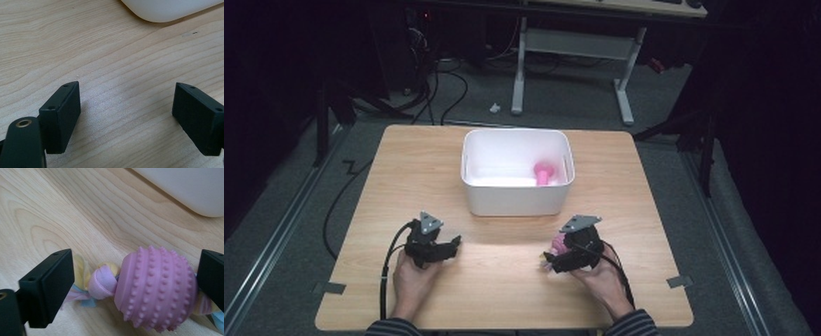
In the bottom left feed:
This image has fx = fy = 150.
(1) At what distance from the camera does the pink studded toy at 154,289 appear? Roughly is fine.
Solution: roughly 3 in
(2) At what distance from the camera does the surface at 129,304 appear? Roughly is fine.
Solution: roughly 3 in
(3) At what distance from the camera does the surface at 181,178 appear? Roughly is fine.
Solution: roughly 5 in
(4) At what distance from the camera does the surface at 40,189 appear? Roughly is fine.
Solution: roughly 7 in
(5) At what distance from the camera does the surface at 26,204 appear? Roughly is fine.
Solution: roughly 7 in
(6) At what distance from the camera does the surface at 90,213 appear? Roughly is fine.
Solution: roughly 6 in
